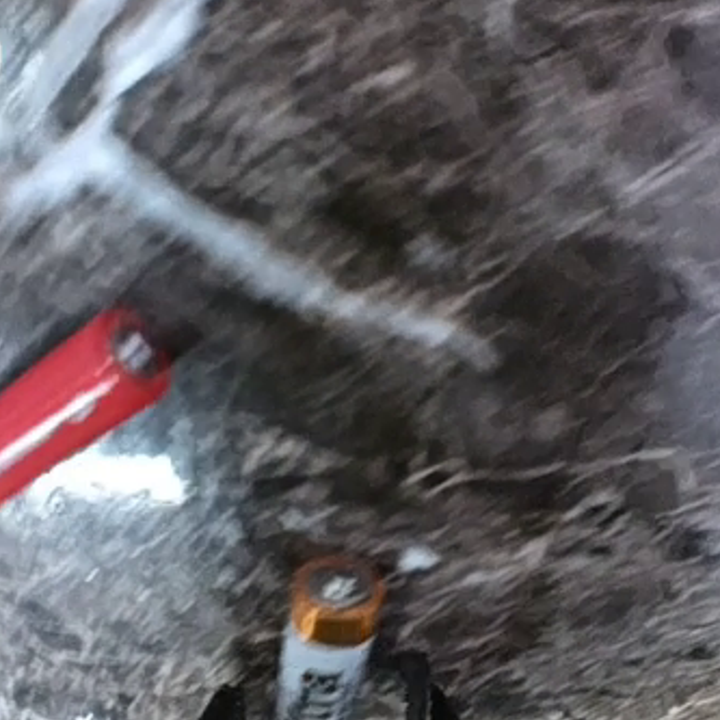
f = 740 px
Question: If the photo is rotated 180 degrees, on which side of the copper-and-black battery @ (x=336, y=589) does the small red cylindrical battery @ (x=107, y=372) appear, left or right?
Answer: Right.

Question: Which word wrongly describes where the copper-and-black battery @ (x=336, y=589) is relative to the small red cylindrical battery @ (x=107, y=372), right or left?
Answer: Left.

